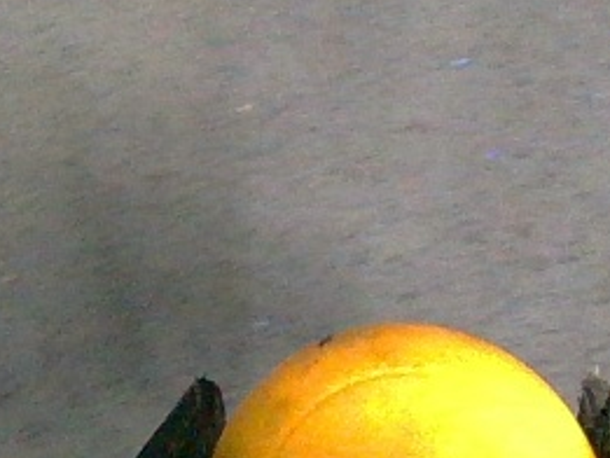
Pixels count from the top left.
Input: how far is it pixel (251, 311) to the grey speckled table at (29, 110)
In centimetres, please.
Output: That's roughly 13.4cm.
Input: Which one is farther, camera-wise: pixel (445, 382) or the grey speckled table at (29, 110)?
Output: The grey speckled table at (29, 110) is deeper.
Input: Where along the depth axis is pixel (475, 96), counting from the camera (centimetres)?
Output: 38.1cm or so.
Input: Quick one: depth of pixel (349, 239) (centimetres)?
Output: 33.8cm or so.
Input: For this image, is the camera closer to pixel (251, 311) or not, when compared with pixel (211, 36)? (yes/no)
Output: yes
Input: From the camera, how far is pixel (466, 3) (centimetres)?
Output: Its depth is about 41.6cm.
